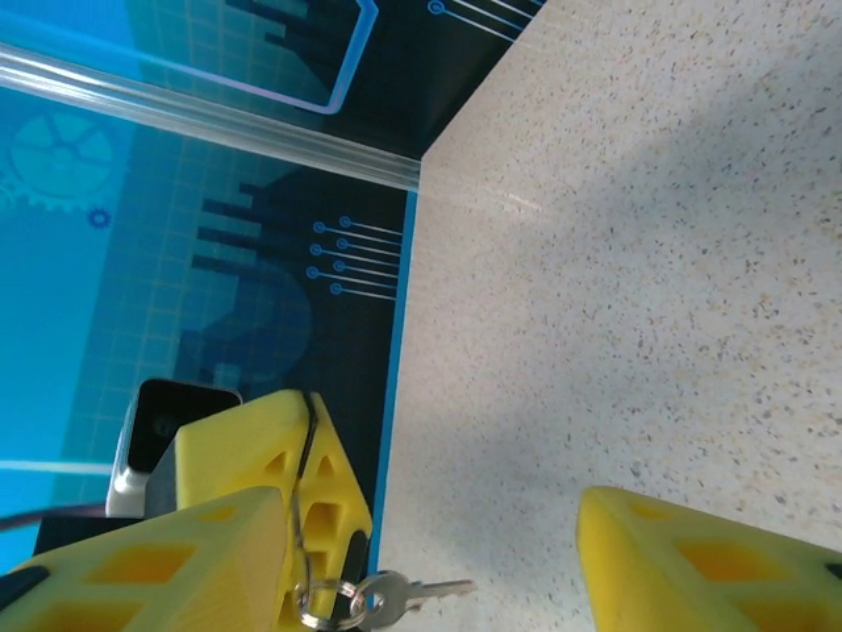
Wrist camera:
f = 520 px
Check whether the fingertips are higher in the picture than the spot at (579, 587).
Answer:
yes
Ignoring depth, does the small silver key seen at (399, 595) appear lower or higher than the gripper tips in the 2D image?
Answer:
lower
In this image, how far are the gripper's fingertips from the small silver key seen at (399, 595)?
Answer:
7.9 centimetres
